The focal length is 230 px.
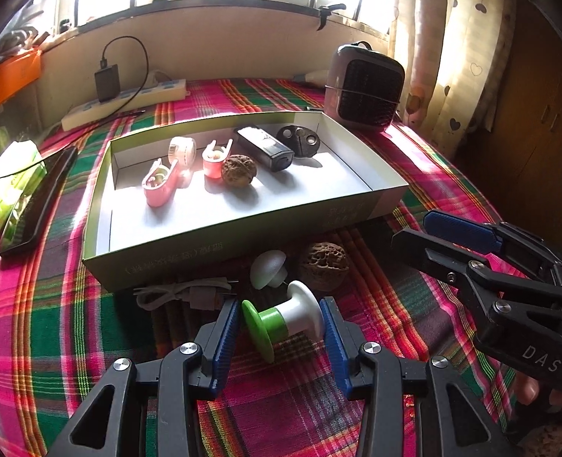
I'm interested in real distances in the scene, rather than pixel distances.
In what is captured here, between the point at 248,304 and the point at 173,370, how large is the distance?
0.047 m

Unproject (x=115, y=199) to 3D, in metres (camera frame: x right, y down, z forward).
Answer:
(-0.144, -0.027, 0.165)

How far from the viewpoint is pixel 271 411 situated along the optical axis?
0.091 m

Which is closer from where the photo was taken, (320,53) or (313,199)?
(313,199)

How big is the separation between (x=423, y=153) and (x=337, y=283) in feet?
1.138

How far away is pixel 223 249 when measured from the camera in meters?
0.132

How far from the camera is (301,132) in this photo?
0.229m

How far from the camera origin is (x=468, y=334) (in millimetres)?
130

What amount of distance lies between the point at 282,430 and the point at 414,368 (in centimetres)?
7.4

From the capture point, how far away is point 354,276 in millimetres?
155

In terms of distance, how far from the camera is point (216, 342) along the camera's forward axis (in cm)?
7.8

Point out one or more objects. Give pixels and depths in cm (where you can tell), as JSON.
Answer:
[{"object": "small fan heater", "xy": [366, 89], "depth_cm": 27.3}, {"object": "shallow cardboard box", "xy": [241, 238], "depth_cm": 13.3}, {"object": "walnut", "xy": [322, 265], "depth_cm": 13.0}, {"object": "black phone", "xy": [38, 205]}, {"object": "power strip", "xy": [128, 104], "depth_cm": 30.2}, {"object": "white mushroom-shaped knob", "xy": [267, 266], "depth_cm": 12.3}]

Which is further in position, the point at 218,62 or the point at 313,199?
the point at 218,62

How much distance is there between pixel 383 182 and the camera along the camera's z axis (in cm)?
20.5

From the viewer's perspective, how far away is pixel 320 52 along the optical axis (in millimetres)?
477

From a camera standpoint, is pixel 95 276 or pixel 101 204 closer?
pixel 95 276

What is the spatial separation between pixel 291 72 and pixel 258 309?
0.587 metres

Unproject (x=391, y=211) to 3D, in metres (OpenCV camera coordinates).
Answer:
(0.103, -0.017, 0.201)
